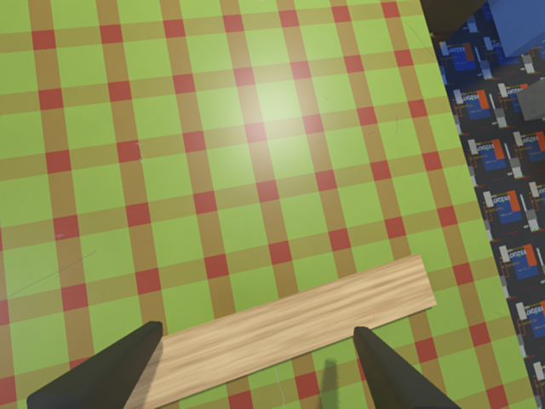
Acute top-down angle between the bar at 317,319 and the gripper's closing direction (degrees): 17
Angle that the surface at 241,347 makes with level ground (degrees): 0
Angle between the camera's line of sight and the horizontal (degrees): 80
